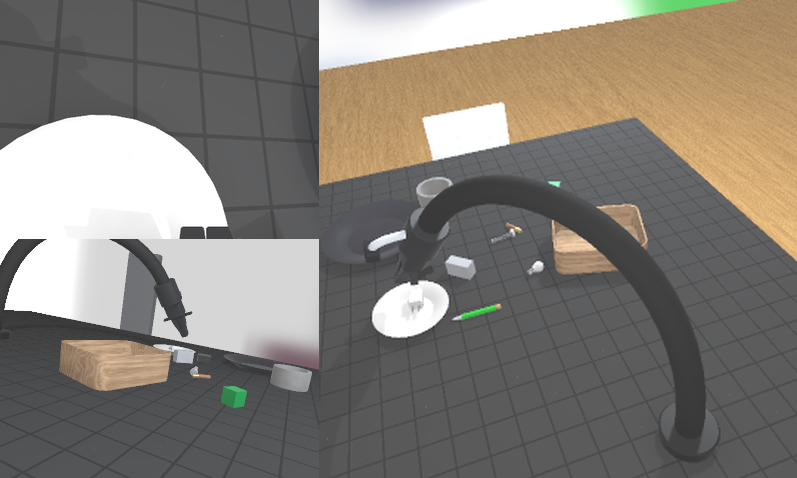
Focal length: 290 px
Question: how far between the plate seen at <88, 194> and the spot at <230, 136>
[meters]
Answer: 0.109

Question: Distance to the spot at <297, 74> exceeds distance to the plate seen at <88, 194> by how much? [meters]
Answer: 0.087

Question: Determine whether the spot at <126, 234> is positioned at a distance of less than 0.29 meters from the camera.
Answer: Yes.

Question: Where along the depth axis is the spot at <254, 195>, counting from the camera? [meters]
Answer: 0.210

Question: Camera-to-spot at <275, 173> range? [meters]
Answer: 0.221

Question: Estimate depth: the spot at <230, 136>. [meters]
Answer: 0.217

